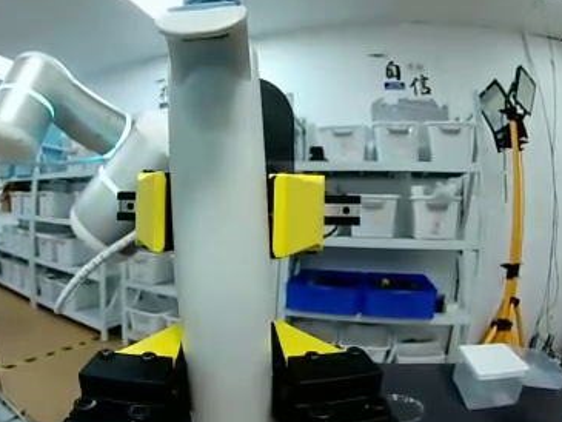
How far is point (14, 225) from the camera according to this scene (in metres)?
2.88

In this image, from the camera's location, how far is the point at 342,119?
91.30 inches

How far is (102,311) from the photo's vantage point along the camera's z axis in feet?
7.20

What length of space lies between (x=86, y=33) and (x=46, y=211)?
1749 millimetres

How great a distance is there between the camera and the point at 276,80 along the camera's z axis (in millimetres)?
2476

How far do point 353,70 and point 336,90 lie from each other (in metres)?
0.22

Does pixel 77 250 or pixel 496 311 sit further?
pixel 77 250

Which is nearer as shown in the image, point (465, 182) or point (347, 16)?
point (465, 182)

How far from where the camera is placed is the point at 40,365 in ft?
4.95

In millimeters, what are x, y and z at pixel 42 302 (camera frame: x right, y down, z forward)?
(-2318, 938, 2484)

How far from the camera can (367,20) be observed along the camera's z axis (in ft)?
7.39

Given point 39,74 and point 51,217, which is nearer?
point 39,74

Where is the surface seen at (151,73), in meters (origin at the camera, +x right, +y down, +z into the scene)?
(-1.253, -1.385, 2.846)

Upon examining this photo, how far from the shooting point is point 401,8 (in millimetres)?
2027

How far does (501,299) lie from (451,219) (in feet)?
3.05

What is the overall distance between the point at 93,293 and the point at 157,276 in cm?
102.1

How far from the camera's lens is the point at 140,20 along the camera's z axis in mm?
2223
